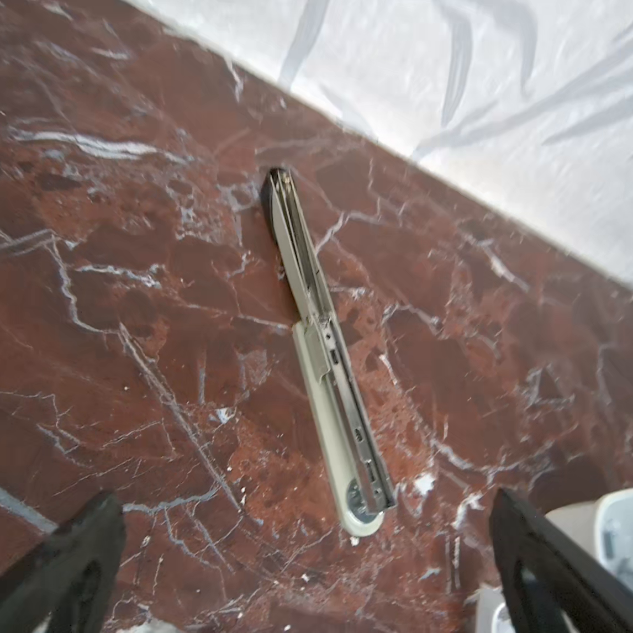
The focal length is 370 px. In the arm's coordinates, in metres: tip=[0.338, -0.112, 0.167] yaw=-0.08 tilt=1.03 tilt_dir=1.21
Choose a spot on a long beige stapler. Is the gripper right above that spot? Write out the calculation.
Long beige stapler: pixel (328, 360)
Where the gripper would land: (190, 519)
Offset right in the picture ≈ 0.084 m
Offset up in the picture ≈ 0.097 m
Picture right, in the arm's axes = (cos(yaw), sin(yaw)) = (cos(-0.08), sin(-0.08)) = (0.997, -0.080)
Picture up, in the arm's axes = (-sin(yaw), cos(yaw)) = (0.080, 0.997)
Move = offset right × picture right + offset up × picture up = 0.084 × (0.997, -0.080) + 0.097 × (0.080, 0.997) = (0.092, 0.090) m
New position = tip + move = (0.338, -0.112) + (0.092, 0.090) = (0.430, -0.022) m
Distance to move = √(0.092² + 0.090²) = 0.129 m
Lined up (within 0.02 m)? 0.129 ≥ 0.02, so no
